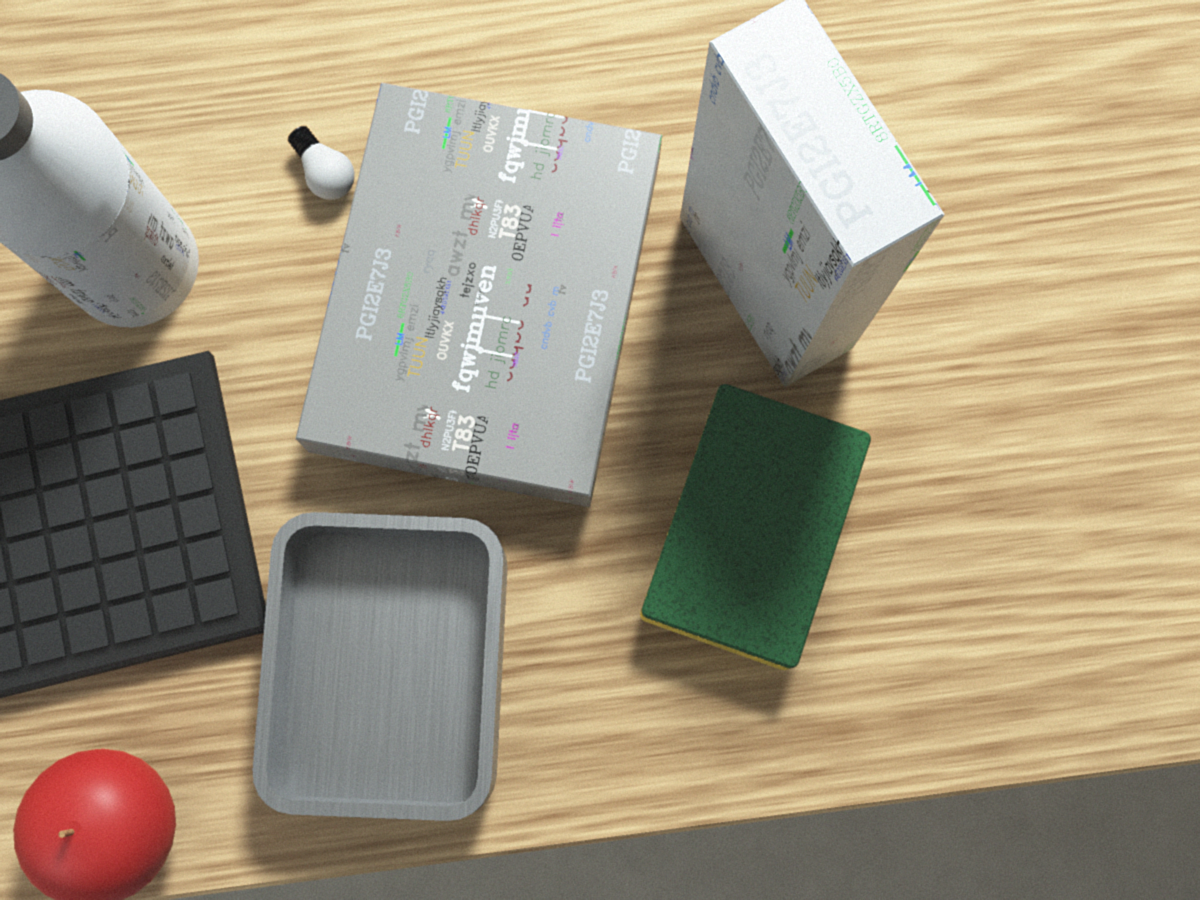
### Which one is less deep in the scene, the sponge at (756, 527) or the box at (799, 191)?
The box

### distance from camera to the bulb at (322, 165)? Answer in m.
0.662 metres

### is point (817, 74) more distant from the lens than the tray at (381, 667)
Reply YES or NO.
NO

